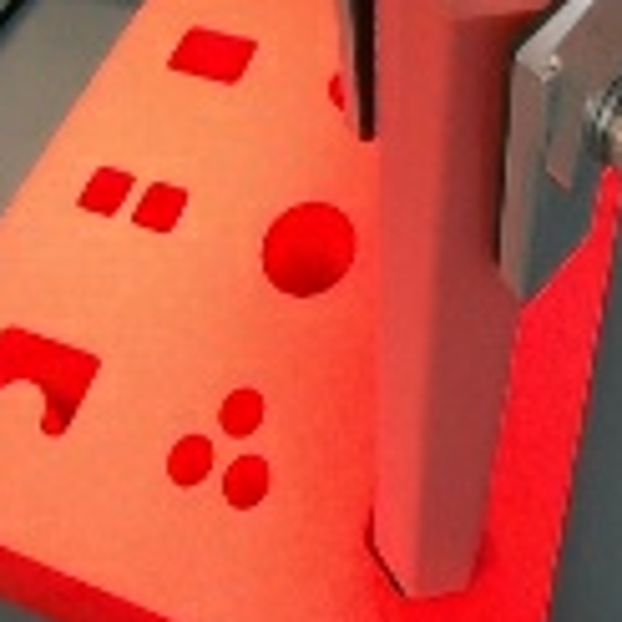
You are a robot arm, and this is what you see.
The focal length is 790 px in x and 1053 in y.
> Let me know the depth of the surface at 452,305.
16.2 cm
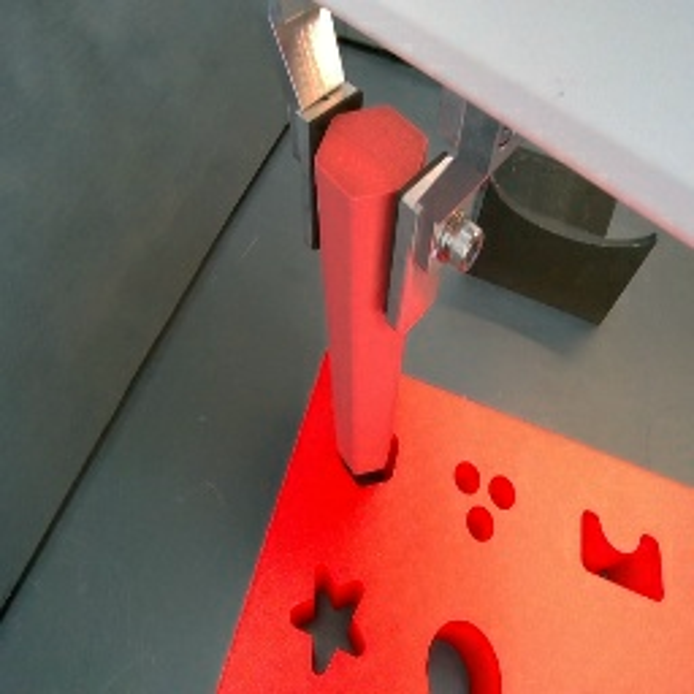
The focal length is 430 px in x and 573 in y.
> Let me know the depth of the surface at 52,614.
24.8 cm
